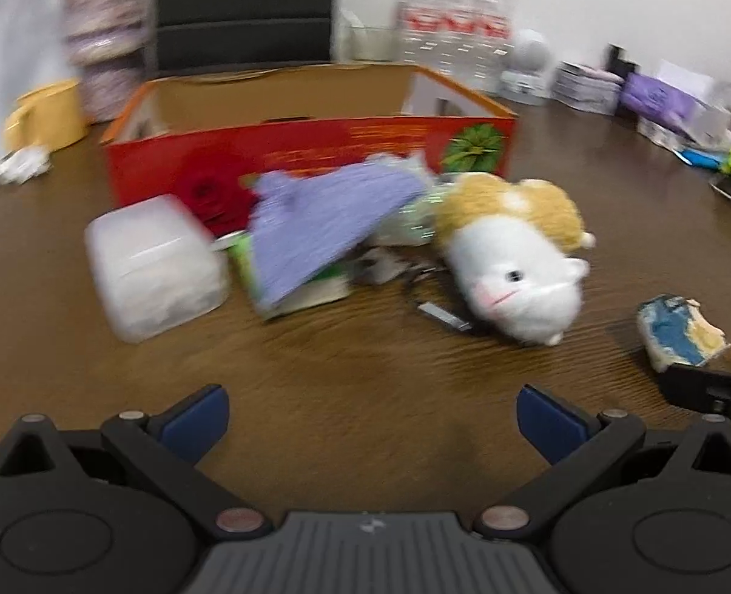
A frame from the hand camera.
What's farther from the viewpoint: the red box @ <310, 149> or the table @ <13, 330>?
The red box.
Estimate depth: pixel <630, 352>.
23.6cm.
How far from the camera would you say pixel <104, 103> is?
53.1cm.
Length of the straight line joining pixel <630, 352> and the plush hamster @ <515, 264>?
9.7cm.
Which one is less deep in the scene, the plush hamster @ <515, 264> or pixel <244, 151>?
The plush hamster @ <515, 264>.
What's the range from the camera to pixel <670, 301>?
22.9cm.
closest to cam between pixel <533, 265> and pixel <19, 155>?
Pixel <533, 265>.
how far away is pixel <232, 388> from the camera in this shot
20.9cm.
